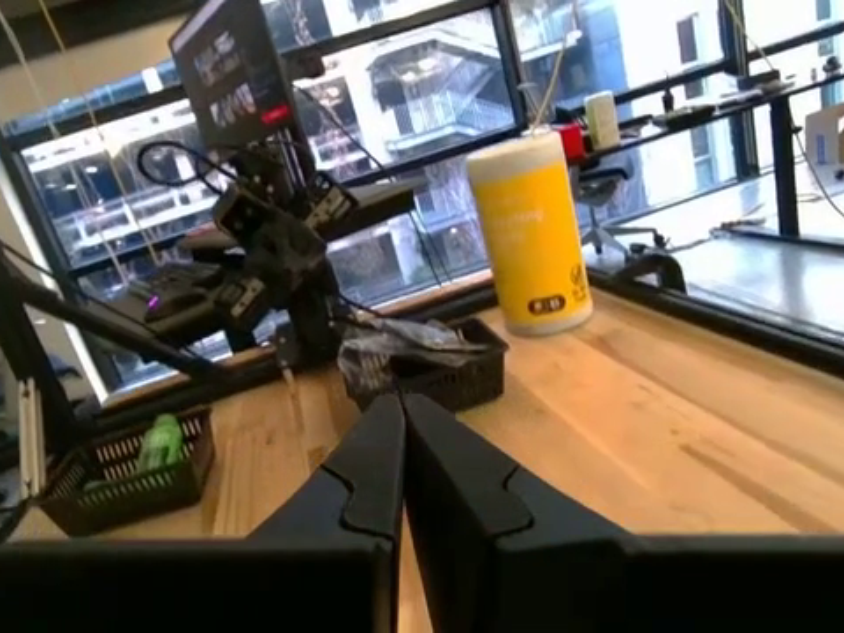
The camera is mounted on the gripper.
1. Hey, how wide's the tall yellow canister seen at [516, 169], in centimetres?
9.8 centimetres, roughly.
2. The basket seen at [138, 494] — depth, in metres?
Roughly 0.515 metres from the viewpoint.
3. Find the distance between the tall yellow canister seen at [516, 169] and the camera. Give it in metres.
Roughly 0.598 metres from the viewpoint.
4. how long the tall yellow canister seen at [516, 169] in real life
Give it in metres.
I make the tall yellow canister seen at [516, 169] about 0.216 metres.
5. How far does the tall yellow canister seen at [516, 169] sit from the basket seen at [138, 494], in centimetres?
Somewhere around 49.1 centimetres.
